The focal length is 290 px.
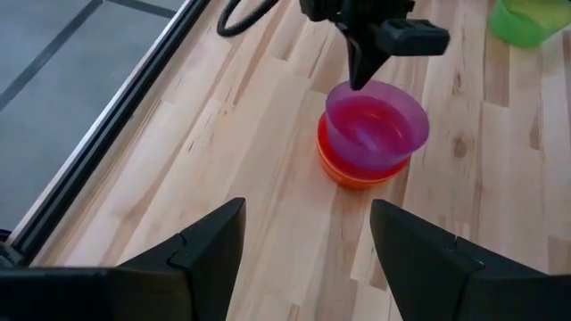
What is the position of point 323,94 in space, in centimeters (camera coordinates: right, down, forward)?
(5.6, -10.7, 44.8)

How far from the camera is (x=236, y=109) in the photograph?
0.432 metres

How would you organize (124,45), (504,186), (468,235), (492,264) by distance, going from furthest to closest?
(124,45) → (504,186) → (468,235) → (492,264)

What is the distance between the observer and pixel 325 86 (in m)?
0.455

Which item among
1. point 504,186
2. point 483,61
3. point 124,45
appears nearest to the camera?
point 504,186

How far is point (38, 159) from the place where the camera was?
1394 mm

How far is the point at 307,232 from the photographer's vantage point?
0.358m

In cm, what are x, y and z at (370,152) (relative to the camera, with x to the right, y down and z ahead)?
(8.9, -1.1, 31.0)

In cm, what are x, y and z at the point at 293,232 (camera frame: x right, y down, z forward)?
(0.7, 8.6, 35.8)

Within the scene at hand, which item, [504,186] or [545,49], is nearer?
[504,186]

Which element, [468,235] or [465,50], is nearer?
[468,235]

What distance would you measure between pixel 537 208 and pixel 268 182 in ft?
1.174

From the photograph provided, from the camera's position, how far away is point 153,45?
46.1 centimetres

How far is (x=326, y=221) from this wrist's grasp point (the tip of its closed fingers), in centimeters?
26.3

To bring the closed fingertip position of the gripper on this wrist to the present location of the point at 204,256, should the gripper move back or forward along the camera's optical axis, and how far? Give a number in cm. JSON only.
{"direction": "back", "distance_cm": 4.2}

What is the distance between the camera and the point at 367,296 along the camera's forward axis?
0.329m

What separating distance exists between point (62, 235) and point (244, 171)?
234 millimetres

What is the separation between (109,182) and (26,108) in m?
1.647

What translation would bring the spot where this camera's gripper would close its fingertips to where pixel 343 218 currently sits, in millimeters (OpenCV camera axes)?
(60, 52, 257)

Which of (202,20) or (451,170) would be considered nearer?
(451,170)

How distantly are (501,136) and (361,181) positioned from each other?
9.87 inches

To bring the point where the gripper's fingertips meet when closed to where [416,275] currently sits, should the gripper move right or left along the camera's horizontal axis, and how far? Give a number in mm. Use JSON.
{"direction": "right", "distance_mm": 24}

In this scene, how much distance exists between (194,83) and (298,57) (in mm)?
173

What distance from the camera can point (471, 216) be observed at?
1.218ft

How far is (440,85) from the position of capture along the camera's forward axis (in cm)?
46.1

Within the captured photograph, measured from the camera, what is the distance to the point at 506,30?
0.495 meters

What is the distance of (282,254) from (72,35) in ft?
6.922
